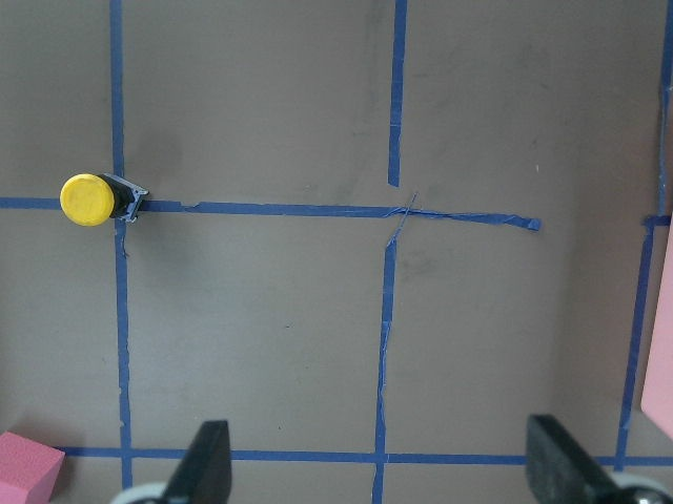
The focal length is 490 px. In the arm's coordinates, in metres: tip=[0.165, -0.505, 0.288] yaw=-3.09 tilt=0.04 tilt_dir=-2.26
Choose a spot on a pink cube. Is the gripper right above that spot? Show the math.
Pink cube: at (28, 464)
Going straight down, the gripper lands at: (346, 292)
Offset right in the picture ≈ -0.288 m
Offset up in the picture ≈ -0.146 m
Picture right, in the arm's axes = (cos(yaw), sin(yaw)) = (cos(-3.09), sin(-3.09)) = (-0.999, -0.052)
Picture up, in the arm's axes = (-sin(yaw), cos(yaw)) = (0.052, -0.999)
Move = offset right × picture right + offset up × picture up = -0.288 × (-0.999, -0.052) + (-0.146) × (0.052, -0.999) = (0.280, 0.161) m
Goal = tip + move = (0.165, -0.505) + (0.280, 0.161) = (0.445, -0.344) m
Length of the move = √(0.280² + 0.161²) = 0.323 m
Lined up (within 0.02 m)? 0.323 ≥ 0.02, so no
